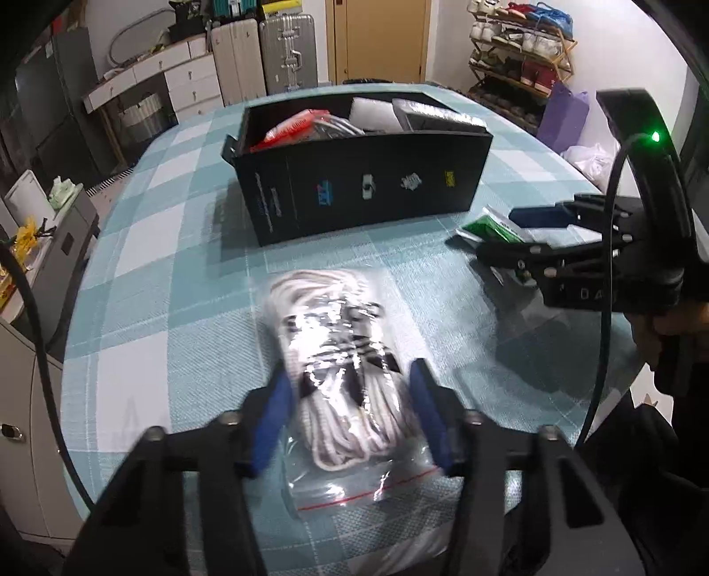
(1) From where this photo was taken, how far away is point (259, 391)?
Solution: 91 mm.
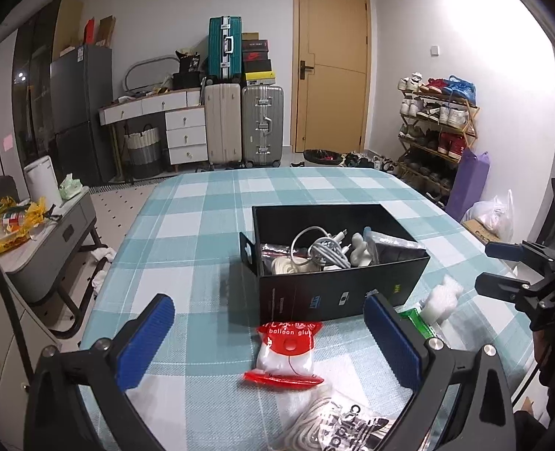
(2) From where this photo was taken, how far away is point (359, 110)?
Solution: 2292 mm.
